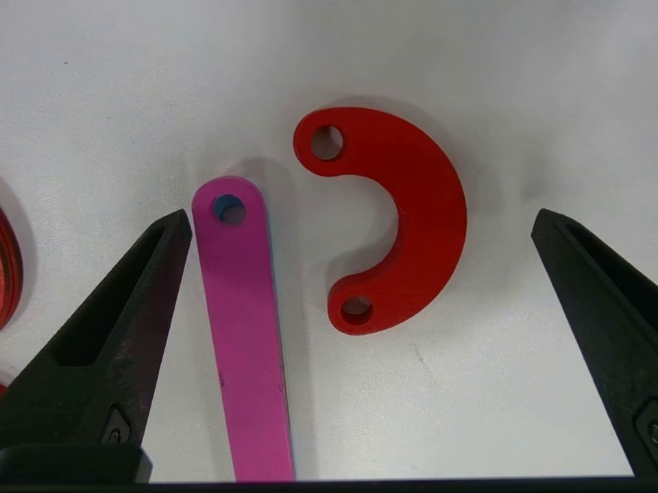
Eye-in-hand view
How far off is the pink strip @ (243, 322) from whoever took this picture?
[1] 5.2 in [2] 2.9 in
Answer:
1
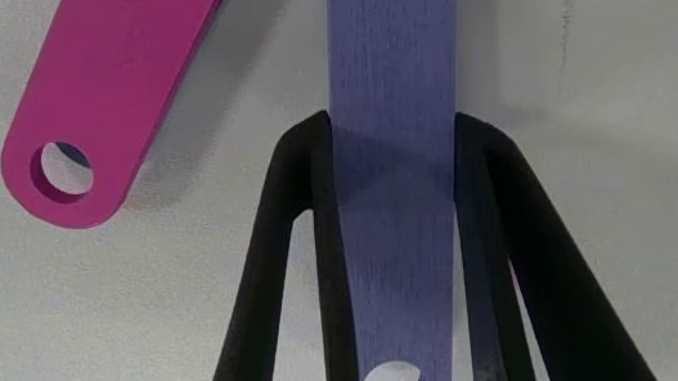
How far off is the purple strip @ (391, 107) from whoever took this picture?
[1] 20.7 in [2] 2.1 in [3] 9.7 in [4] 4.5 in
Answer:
4
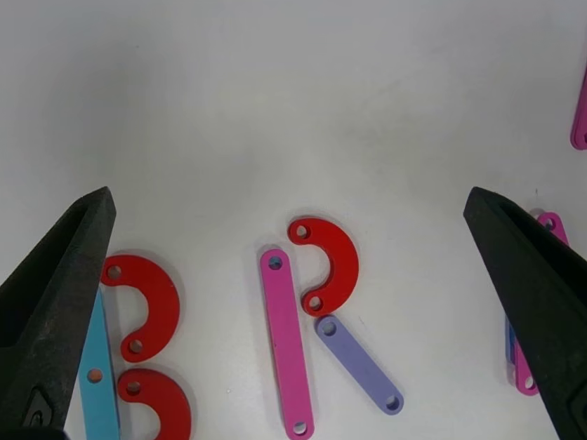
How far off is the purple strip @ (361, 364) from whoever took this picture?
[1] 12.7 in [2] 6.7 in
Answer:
1
